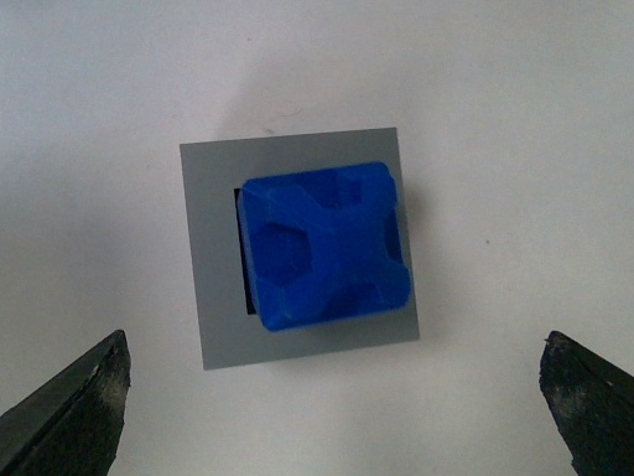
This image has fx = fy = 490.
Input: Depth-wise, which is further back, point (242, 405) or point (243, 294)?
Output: Point (242, 405).
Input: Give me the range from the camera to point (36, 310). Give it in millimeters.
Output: Roughly 250 mm.
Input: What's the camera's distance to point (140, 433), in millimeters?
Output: Roughly 259 mm.
